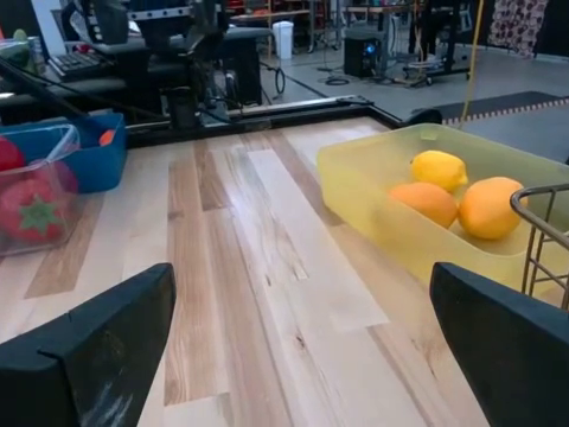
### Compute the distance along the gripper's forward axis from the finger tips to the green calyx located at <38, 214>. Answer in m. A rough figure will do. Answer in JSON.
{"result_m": 0.29}

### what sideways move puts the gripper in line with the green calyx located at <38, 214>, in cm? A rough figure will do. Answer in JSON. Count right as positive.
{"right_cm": -26}

